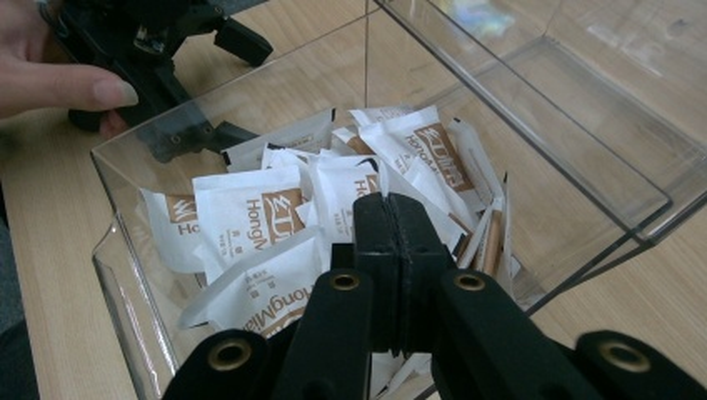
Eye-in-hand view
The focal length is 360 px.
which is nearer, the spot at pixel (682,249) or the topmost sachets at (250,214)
topmost sachets at (250,214)
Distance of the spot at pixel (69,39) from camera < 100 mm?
no
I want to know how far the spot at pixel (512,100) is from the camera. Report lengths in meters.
0.150
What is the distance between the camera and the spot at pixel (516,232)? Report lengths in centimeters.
22.9
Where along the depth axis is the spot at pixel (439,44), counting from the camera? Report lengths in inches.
6.7
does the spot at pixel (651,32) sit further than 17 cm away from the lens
yes
